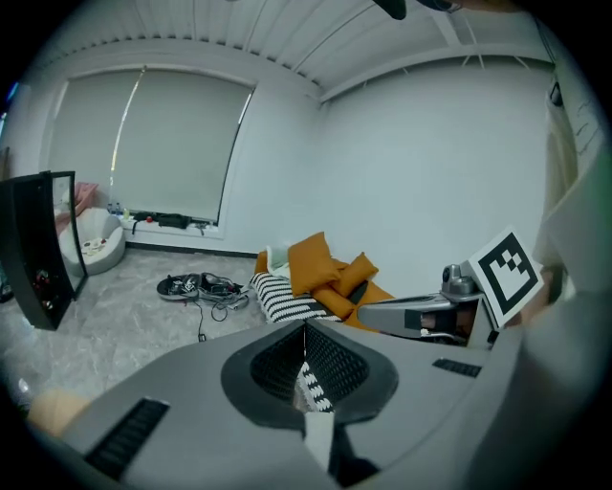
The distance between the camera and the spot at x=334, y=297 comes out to 105.9 cm.
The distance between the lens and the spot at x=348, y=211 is 131.7 cm.
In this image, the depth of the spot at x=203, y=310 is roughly 105.7 cm.
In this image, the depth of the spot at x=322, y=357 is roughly 7.6 cm.
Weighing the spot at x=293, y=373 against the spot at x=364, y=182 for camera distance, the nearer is the spot at x=293, y=373.
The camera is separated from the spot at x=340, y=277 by 106.4 cm.
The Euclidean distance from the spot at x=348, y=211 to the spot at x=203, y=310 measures 160.5 cm.
